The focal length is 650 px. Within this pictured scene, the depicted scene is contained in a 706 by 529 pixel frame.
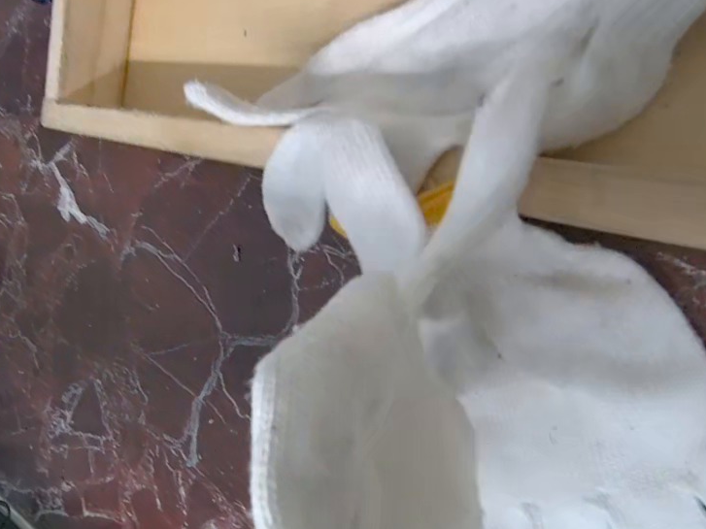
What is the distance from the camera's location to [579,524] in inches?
10.05

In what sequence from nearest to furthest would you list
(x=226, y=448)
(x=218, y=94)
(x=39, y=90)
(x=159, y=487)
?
(x=218, y=94) < (x=226, y=448) < (x=159, y=487) < (x=39, y=90)

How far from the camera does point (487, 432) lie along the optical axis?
0.275m

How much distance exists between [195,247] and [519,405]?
202 mm

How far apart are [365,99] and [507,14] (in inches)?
2.22

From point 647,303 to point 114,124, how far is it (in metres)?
0.257

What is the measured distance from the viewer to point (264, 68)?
345 mm

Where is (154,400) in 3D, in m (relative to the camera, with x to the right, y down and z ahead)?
(-0.129, 0.082, 0.400)

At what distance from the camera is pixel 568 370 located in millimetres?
255

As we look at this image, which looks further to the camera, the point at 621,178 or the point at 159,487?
the point at 159,487

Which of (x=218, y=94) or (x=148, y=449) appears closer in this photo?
(x=218, y=94)

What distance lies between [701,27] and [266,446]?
0.205 metres

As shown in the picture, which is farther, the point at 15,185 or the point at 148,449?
the point at 15,185

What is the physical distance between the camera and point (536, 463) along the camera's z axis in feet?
0.867

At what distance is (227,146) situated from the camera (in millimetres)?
297

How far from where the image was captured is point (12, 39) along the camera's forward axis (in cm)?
50.6

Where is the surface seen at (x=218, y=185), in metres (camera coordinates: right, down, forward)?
(-0.079, -0.041, 0.372)

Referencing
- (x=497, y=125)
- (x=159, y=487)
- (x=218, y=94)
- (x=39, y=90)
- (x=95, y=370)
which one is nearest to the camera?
(x=497, y=125)

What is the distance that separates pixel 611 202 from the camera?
210 millimetres

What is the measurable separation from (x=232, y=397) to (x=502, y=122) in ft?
0.727

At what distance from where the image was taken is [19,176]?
1.634 feet

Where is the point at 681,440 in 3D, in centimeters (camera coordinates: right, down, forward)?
(10.6, 5.6, 24.0)

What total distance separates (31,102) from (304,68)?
28.7cm
